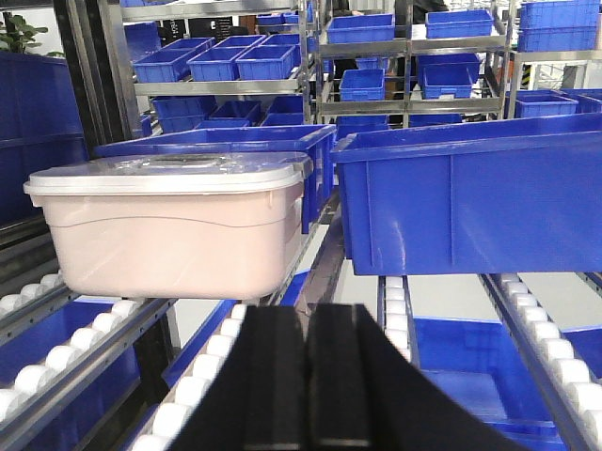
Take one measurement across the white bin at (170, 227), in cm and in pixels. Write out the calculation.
Physical size ≈ 28.7 cm
Edges: (51, 230), (300, 224)
Apparent size = √((300 − 51)² + (230 − 224)²) = 249 px
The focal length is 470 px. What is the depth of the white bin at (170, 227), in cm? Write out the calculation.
Distance = focal length × physical size ÷ apparent size = 470 × 28.7 ÷ 249 = 54.2 cm
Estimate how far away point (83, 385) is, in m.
0.44
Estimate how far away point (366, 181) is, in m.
0.57
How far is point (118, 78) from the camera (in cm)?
93.9
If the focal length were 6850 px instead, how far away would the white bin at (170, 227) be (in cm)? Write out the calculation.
Distance = focal length × physical size ÷ apparent size = 6850 × 28.7 ÷ 249 = 789.5 cm
